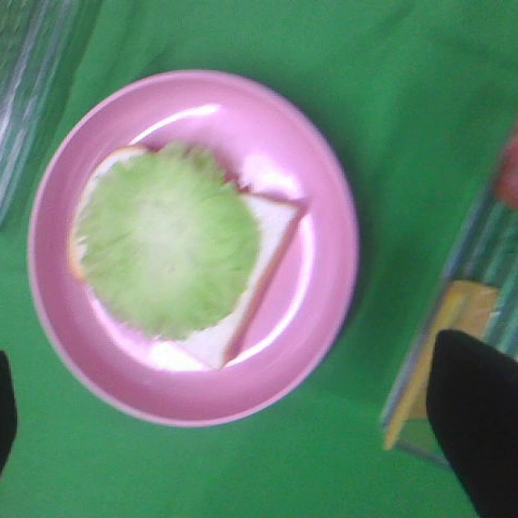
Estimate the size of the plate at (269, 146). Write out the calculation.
Real span ≈ 21.1 cm
Edge pixels: (193, 70), (193, 425)
Apparent span = 425 - 70 = 355 px
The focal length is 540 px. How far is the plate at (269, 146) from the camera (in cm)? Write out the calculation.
Distance from the camera = focal length × real span / apparent span = 540 × 21.1 / 355 = 32.1 cm
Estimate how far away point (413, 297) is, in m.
0.32
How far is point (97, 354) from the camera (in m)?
0.36
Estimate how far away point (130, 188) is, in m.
0.33
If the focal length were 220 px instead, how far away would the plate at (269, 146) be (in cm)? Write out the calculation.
Distance from the camera = focal length × real span / apparent span = 220 × 21.1 / 355 = 13.1 cm
